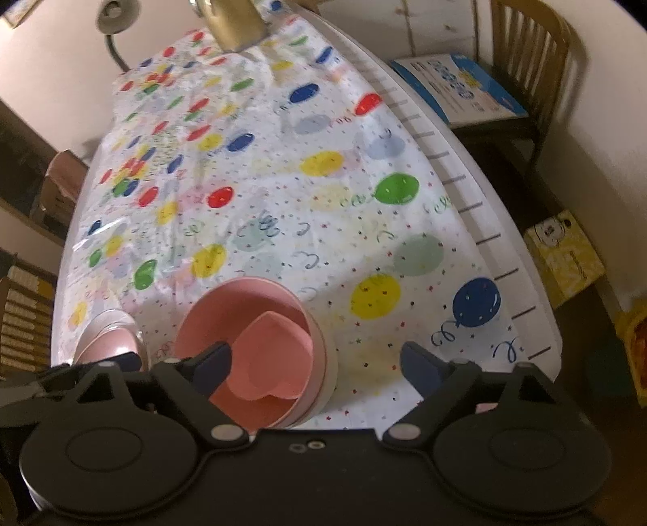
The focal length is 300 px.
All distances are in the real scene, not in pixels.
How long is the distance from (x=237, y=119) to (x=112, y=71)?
3.129ft

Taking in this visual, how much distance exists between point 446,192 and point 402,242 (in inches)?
2.76

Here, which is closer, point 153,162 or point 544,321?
point 544,321

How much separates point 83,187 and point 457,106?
107.5 cm

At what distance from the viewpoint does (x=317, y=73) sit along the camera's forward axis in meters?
0.437

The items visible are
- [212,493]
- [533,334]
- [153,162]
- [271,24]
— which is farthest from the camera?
[271,24]

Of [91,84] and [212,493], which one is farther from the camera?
[91,84]

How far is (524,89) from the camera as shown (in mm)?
656

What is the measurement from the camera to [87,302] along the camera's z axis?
41.2 cm

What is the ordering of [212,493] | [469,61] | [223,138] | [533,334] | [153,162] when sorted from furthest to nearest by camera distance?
[469,61]
[153,162]
[223,138]
[533,334]
[212,493]

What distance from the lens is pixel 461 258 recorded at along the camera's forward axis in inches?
9.70

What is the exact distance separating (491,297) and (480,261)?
1.34 inches

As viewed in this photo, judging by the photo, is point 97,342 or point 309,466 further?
point 97,342

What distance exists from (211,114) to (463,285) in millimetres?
525

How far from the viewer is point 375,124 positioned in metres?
0.337

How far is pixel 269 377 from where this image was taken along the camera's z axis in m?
0.216

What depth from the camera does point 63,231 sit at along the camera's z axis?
6.616 feet

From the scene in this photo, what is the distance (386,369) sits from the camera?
23.7 cm

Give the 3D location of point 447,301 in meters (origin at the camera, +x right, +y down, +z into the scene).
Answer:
(0.111, 0.022, 0.240)

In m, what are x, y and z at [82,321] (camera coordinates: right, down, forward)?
(-0.407, 0.081, 0.400)

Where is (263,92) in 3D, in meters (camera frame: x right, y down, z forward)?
(-0.098, -0.330, 0.465)

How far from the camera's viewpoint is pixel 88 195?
1.912 feet

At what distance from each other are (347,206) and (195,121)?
1.337 ft
